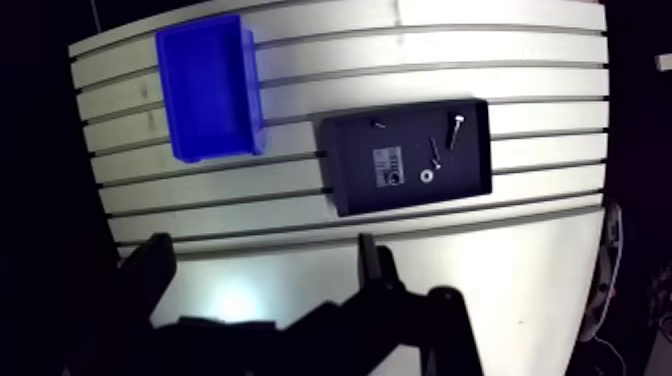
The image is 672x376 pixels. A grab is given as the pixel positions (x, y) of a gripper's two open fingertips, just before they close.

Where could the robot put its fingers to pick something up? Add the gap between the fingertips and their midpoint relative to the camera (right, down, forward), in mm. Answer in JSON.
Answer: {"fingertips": [[403, 97], [406, 120]], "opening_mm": 31, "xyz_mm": [92, -113, 470]}

